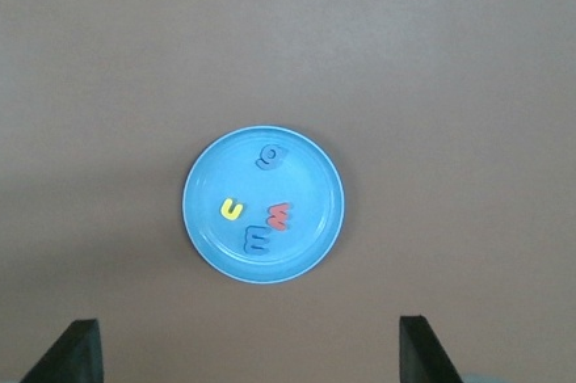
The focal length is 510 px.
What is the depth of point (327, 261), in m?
0.66
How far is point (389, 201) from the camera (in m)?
0.65
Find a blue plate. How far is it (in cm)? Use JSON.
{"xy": [263, 196], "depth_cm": 64.2}
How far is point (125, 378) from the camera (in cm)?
67.0
